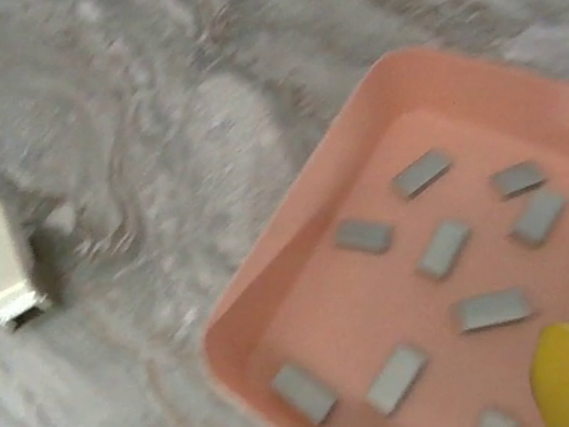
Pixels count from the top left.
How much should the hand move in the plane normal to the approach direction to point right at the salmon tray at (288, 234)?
right 0.8 inches, down 3.0 inches
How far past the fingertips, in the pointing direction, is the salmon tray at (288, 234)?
approx. 5.8 inches
